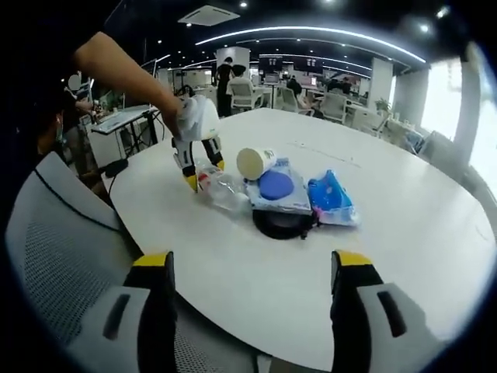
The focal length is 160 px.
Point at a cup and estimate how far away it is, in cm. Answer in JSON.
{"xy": [256, 163], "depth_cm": 34.4}
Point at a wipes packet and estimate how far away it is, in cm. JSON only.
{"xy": [278, 190], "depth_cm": 32.5}
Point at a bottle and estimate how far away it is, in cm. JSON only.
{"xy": [221, 190], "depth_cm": 30.7}
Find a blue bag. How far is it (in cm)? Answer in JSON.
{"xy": [330, 198], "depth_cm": 30.6}
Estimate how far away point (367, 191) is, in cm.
36.8
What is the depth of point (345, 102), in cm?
231.8
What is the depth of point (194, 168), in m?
0.319
